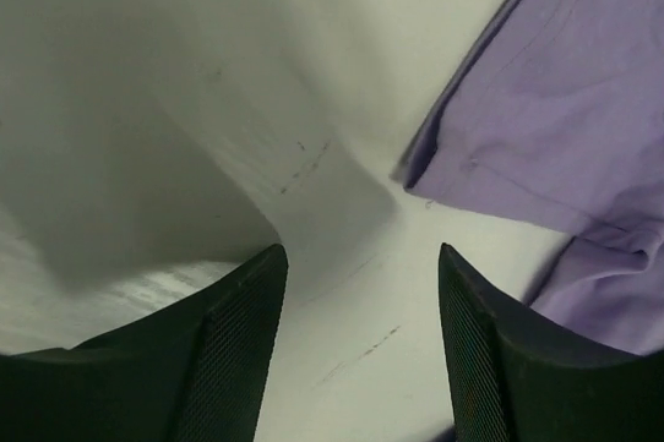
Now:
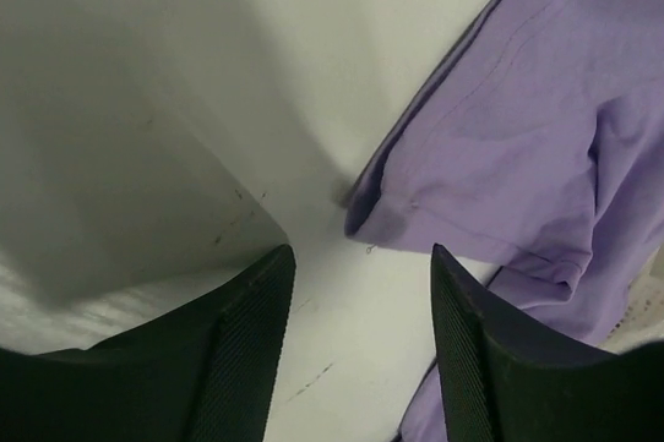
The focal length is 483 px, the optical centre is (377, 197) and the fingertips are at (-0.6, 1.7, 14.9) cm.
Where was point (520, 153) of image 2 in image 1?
[587, 112]
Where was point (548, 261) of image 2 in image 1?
[623, 230]
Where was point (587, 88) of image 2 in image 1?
[657, 36]
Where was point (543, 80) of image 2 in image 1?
[606, 29]
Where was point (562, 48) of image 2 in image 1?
out of view
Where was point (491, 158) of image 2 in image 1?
[555, 116]
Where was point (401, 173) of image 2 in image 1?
[458, 129]
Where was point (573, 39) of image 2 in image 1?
out of view
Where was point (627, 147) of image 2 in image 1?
out of view
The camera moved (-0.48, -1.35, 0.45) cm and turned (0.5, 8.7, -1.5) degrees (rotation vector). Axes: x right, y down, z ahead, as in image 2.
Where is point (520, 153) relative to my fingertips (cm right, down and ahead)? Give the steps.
In image 1: (587, 112)
Lens distortion: small
With the camera's turn undone = (587, 112) rotated by (-0.5, -8.7, 1.5) degrees = (506, 125)
Shift in y = 125 - 153 = -28 px
Pixels from centre = 125 - 197 = -72 px
Depth = (focal length * move down - pixels from centre * move ahead) / shift = (483 * (-1.35) - (-72) * 0.45) / (-28) = (-652.05 - (-32.4)) / (-28) = -619.65 / (-28) = 22.1 cm
Right of the camera = (x - centre x) * depth / focal length = (520 - 377) * 22.1 / 483 = 6.5 cm
Down from the camera = (y - centre y) * depth / focal length = (153 - 197) * 22.1 / 483 = -2.0 cm
Offset = (right, down, depth) - fingertips = (6.5, -2.0, 22.1) - (-0.6, 1.7, 14.9) = (7.1, -3.7, 7.2) cm
Would the fingertips close on that exact spot? no
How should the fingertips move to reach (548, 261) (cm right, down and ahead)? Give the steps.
In image 1: (623, 230)
Lens distortion: small
With the camera's turn undone = (623, 230) rotated by (-0.5, -8.7, 1.5) degrees = (536, 237)
Shift in y = 237 - 261 = -24 px
Pixels from centre = 237 - 197 = 40 px
Depth = (focal length * move down - pixels from centre * move ahead) / shift = (483 * (-1.35) - 40 * 0.45) / (-24) = (-652.05 - 18) / (-24) = -670.05 / (-24) = 27.9 cm
Right of the camera = (x - centre x) * depth / focal length = (548 - 377) * 27.9 / 483 = 9.9 cm
Down from the camera = (y - centre y) * depth / focal length = (261 - 197) * 27.9 / 483 = 3.7 cm
Offset = (right, down, depth) - fingertips = (9.9, 3.7, 27.9) - (-0.6, 1.7, 14.9) = (10.5, 2.0, 13.0) cm
Would the fingertips close on that exact spot? no
